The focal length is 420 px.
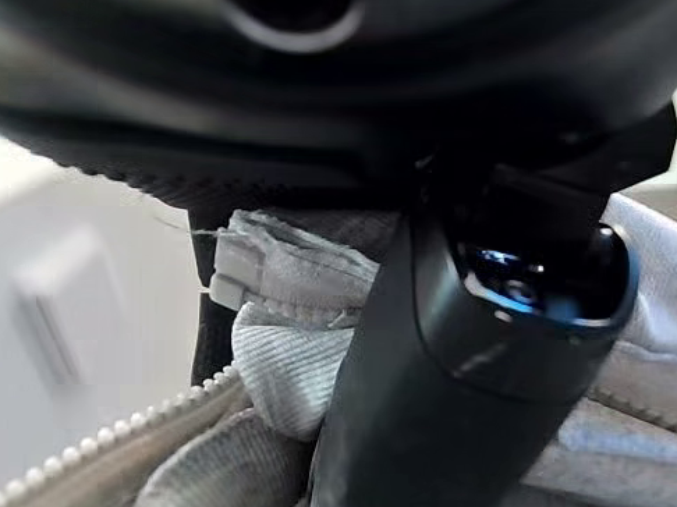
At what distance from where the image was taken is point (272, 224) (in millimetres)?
84

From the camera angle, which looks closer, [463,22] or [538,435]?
[463,22]

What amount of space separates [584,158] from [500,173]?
13mm

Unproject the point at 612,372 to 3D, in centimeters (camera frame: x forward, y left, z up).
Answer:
(8.4, -5.6, -2.4)

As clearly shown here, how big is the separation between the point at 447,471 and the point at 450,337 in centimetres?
2.9

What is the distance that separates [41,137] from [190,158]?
21 millimetres

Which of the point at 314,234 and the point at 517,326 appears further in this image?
the point at 314,234

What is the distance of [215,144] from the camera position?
6.5 centimetres

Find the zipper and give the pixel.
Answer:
[50,467]

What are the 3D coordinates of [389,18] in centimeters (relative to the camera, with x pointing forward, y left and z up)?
(4.9, -0.6, 2.6)

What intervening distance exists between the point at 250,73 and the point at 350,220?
0.036 meters

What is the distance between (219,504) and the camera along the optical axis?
0.092 metres

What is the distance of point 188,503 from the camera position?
91 mm

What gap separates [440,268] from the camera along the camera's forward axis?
0.064m

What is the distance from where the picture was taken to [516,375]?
0.063 m

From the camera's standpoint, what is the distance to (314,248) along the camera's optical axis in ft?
0.272

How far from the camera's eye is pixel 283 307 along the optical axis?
0.085 meters

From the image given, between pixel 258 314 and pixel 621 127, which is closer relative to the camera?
pixel 621 127
